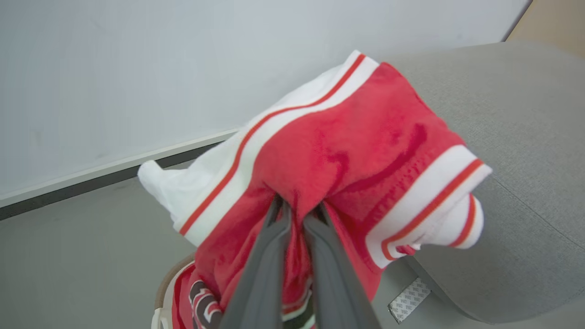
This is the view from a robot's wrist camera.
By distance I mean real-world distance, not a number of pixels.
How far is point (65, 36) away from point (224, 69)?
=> 29.4 cm
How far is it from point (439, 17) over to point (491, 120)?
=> 71.9 cm
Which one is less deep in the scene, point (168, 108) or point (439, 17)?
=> point (168, 108)
